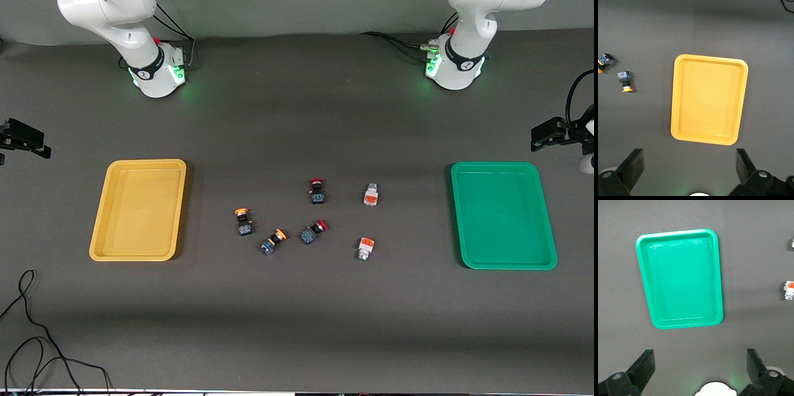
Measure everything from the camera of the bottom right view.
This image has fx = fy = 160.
Q: find the forward offset of the green tray at (681, 277) from the fingertips along the gripper's pointing direction
Give it in millimeters.
A: 407
Q: How do I reposition the tool tip sideways and up or down so it's aimed at the green tray at (681, 277), in millimeters?
A: left by 97, up by 106
